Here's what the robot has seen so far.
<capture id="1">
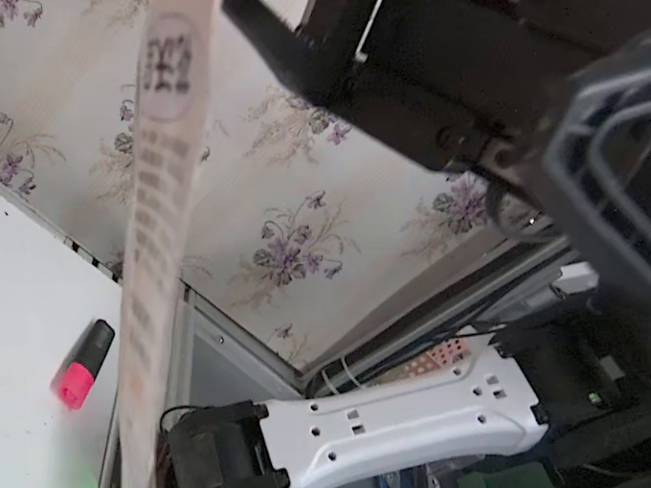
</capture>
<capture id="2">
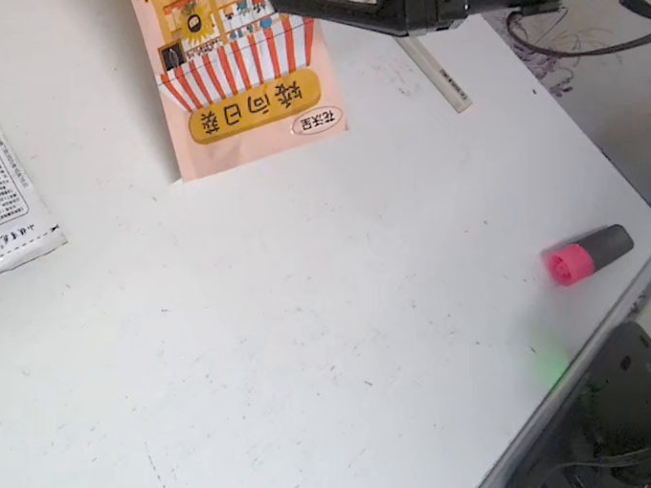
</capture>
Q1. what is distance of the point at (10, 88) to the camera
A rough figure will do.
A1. Measured from the camera, the point at (10, 88) is 39 centimetres away.

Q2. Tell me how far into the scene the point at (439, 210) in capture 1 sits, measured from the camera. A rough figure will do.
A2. The photo places the point at (439, 210) in capture 1 at a depth of 82 centimetres.

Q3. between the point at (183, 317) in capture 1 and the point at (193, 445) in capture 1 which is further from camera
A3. Between the point at (183, 317) in capture 1 and the point at (193, 445) in capture 1, the more distant from the lens is the point at (183, 317) in capture 1.

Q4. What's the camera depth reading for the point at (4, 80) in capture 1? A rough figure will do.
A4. The depth of the point at (4, 80) in capture 1 is 63 centimetres.

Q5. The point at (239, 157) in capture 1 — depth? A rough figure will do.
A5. The range from the camera to the point at (239, 157) in capture 1 is 73 centimetres.

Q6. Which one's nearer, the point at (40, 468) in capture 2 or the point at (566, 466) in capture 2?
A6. Of the two, the point at (40, 468) in capture 2 and the point at (566, 466) in capture 2, the one nearest the camera is the point at (40, 468) in capture 2.

